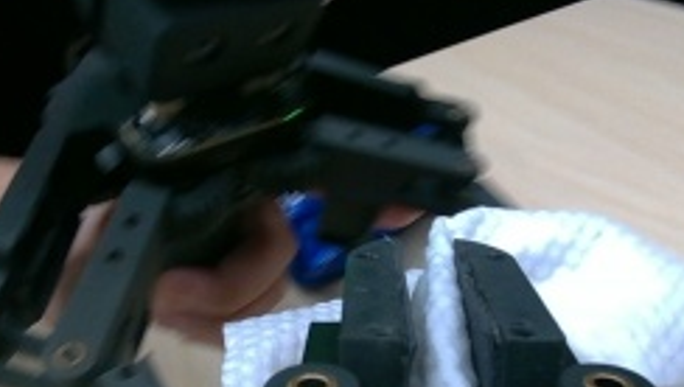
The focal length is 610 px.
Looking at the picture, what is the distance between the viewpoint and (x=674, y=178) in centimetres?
35.0

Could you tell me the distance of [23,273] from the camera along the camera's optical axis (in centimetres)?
13.7

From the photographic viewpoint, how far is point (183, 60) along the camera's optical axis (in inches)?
5.85

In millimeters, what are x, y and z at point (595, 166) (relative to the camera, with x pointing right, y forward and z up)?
(158, 375, 16)

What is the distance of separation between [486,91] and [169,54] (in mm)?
387

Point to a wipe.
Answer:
(562, 321)

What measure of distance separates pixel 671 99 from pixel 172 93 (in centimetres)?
38.5

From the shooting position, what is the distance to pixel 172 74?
15.0 centimetres

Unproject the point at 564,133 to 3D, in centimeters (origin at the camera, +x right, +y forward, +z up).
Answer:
(15.3, 41.6, 4.1)

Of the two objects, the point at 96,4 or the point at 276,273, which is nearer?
the point at 96,4

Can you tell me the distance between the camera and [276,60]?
17.0 cm

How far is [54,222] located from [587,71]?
444 mm

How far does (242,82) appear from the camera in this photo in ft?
0.55

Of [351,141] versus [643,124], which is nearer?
[351,141]

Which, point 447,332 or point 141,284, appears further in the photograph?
point 141,284

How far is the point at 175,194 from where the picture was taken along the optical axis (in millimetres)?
156

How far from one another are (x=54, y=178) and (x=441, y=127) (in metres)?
0.11

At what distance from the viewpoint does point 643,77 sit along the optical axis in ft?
1.51
